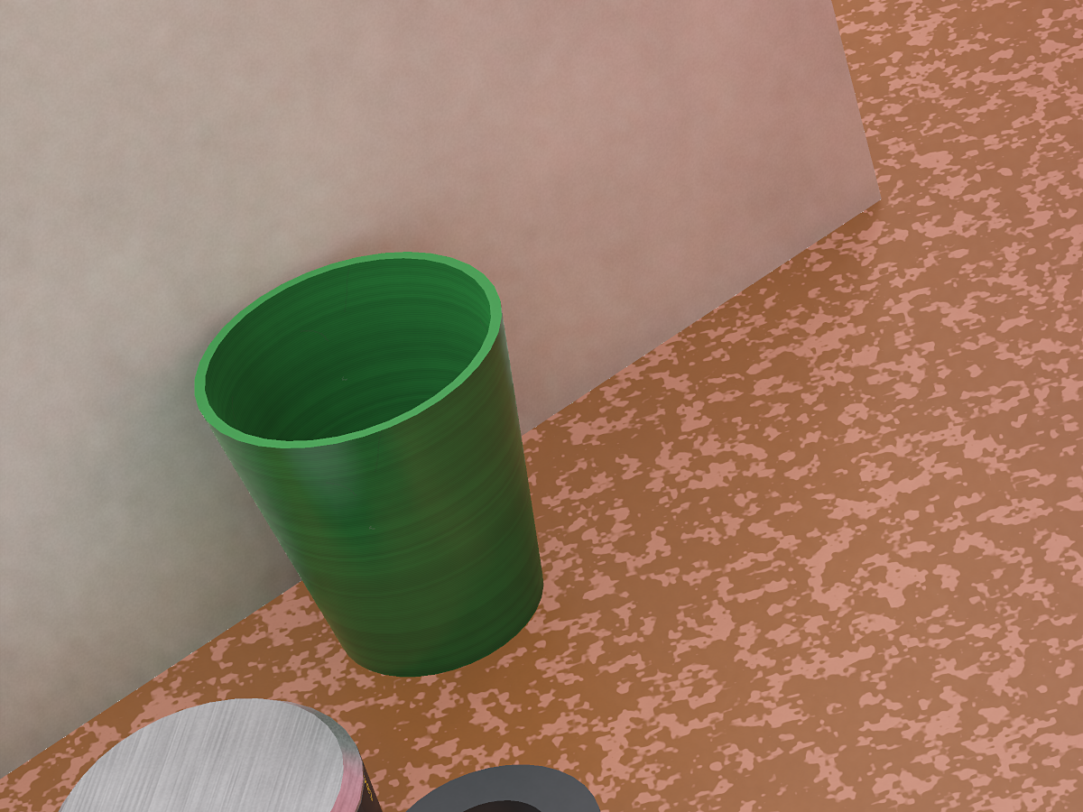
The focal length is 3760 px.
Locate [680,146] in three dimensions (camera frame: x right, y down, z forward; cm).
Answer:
(4.1, -7.6, 110.9)

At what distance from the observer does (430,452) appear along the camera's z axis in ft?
3.227

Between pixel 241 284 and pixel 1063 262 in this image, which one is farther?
pixel 1063 262

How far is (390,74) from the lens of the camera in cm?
103.9

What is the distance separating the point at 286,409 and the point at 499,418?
75 mm

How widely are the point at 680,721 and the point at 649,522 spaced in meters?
0.088

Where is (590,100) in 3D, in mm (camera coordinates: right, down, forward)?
(14, -88, 1084)

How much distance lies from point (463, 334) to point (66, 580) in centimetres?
12.9

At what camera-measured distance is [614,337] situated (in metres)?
1.122

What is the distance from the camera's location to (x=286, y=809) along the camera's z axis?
951mm

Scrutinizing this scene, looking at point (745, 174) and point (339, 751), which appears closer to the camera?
point (339, 751)

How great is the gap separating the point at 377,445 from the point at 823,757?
140mm

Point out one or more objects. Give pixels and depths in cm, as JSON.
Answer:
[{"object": "cup", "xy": [402, 490], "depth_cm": 98.8}]

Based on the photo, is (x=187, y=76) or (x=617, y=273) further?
(x=617, y=273)

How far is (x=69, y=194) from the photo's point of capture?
99.3 centimetres

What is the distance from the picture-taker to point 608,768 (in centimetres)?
98.6

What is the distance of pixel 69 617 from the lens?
1043 millimetres

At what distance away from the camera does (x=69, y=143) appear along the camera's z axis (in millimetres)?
987
